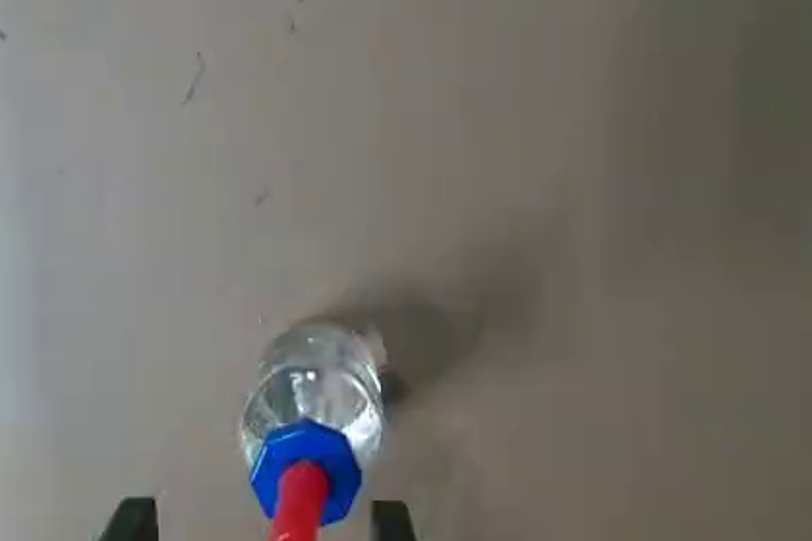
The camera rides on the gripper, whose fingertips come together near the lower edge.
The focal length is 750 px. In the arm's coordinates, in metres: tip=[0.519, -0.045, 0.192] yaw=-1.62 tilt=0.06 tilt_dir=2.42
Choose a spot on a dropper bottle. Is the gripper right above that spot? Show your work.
Dropper bottle: pixel (310, 424)
Spot straight below the gripper: (306, 327)
Error right in the picture: about 0.006 m
Error up in the picture: about -0.011 m
Picture right, in the arm's axes = (cos(yaw), sin(yaw)) = (cos(-1.62), sin(-1.62)) = (-0.049, -0.999)
Picture up, in the arm's axes = (-sin(yaw), cos(yaw)) = (0.999, -0.049)
Move = error right * picture right + error up * picture up = 0.006 * (-0.049, -0.999) + (-0.011) * (0.999, -0.049) = (-0.011, -0.005) m
New position = tip + move = (0.519, -0.045) + (-0.011, -0.005) = (0.508, -0.050) m
Length of the move = sqrt((-0.011)^2 + (-0.005)^2) = 0.012 m
Lined up (within 0.02 m)? 0.012 < 0.02, so yes
